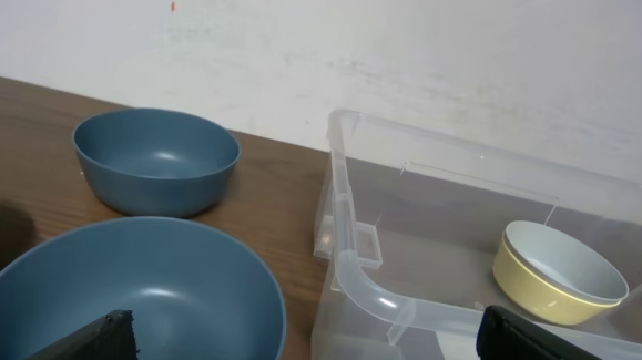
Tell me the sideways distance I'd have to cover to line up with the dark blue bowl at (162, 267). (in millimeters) 107 millimeters left.
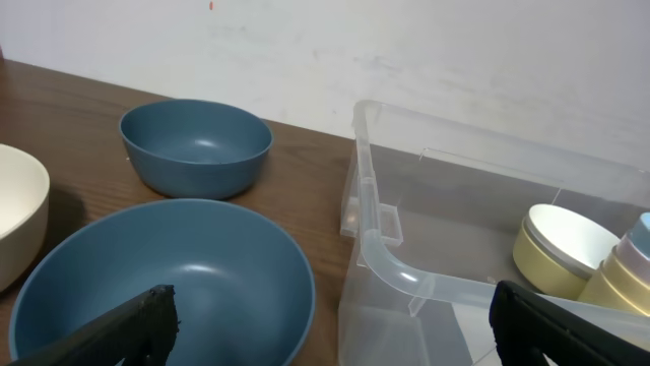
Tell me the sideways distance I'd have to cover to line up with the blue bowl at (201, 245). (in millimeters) 108 millimeters left.
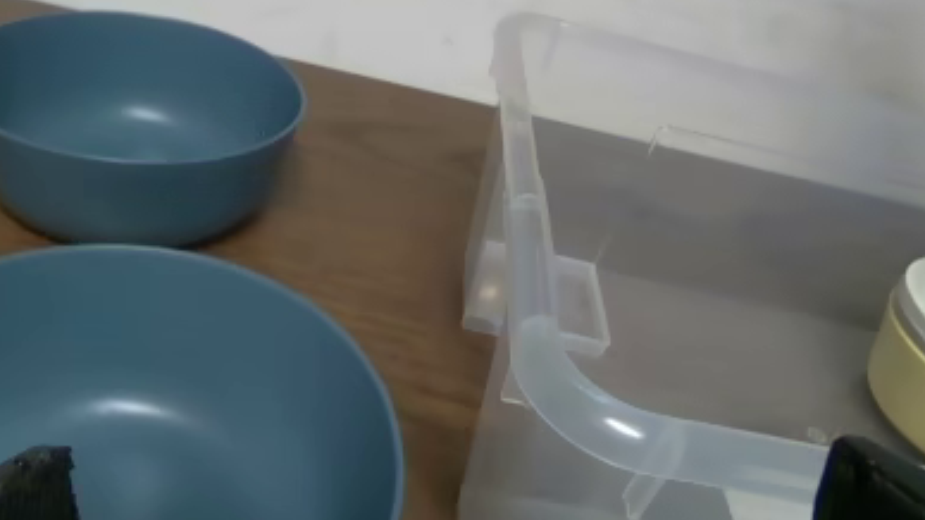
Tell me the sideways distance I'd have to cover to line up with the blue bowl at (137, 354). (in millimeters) 109 millimeters left.
